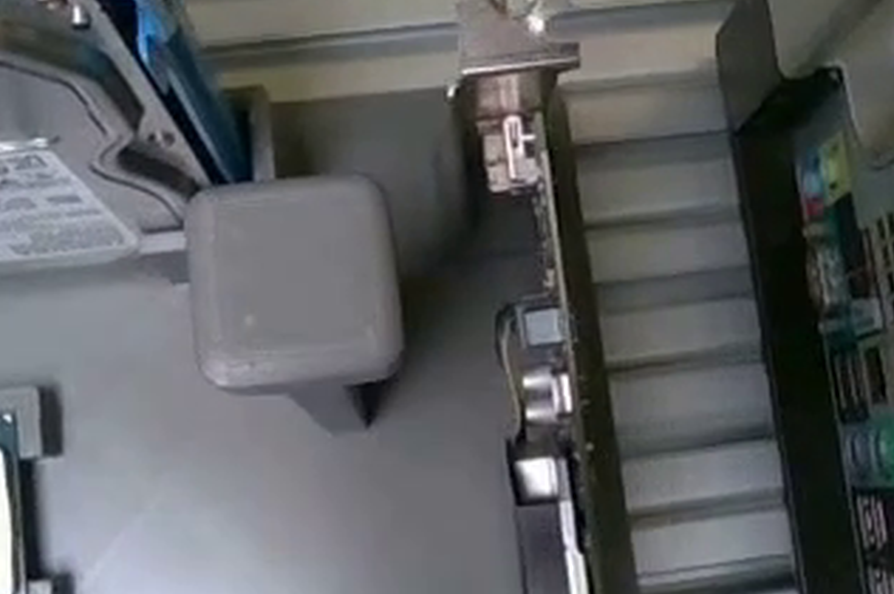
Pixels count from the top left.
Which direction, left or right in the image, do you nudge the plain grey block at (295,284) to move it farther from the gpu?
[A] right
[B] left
B
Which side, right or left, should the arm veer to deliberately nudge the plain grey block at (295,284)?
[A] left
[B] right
A
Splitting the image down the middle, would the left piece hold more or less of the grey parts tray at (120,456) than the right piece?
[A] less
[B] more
B
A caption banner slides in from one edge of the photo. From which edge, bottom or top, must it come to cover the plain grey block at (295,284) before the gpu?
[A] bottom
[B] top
B
